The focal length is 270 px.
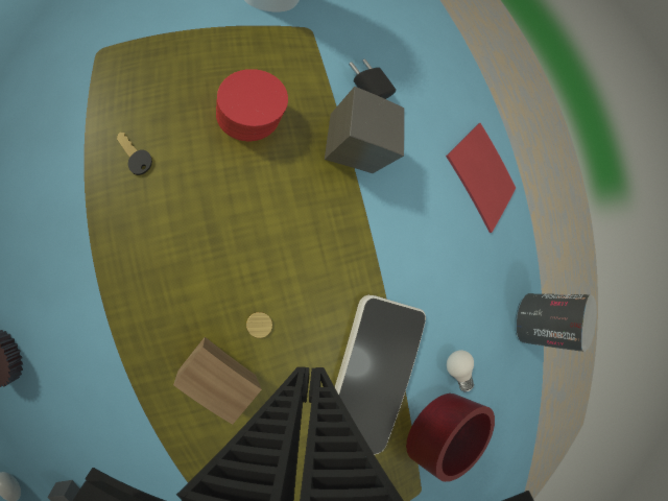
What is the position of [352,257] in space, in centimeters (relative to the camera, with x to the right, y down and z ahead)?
(1.5, 0.5, 21.9)

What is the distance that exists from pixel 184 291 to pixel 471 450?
332 mm

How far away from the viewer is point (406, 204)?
0.810ft

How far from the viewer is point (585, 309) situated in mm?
226

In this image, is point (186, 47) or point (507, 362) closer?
point (186, 47)

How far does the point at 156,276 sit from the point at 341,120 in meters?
0.17

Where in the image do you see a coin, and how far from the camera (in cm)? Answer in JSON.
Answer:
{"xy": [259, 325], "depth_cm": 18.4}

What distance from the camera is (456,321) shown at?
26.6 cm

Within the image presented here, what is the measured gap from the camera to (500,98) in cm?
175.1

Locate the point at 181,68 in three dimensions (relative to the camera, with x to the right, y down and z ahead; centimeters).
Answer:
(-12.7, -15.1, 16.8)

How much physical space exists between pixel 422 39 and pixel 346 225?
1.004ft

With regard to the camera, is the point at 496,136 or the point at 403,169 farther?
the point at 496,136

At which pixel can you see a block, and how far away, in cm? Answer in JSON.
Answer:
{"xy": [217, 381], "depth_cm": 14.6}

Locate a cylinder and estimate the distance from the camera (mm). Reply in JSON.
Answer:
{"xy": [251, 104], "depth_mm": 168}

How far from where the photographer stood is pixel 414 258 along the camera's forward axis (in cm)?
24.7

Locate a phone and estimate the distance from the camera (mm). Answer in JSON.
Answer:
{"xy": [379, 365], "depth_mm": 214}

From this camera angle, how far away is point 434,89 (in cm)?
28.4

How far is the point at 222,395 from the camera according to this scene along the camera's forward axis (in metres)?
0.15

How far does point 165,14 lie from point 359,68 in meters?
0.21

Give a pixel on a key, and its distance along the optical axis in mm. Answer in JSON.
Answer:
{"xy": [135, 156], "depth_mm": 152}

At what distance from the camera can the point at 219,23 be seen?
18.2 centimetres

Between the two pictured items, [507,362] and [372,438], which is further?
[507,362]

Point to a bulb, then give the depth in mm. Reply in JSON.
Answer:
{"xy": [461, 368], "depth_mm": 233}
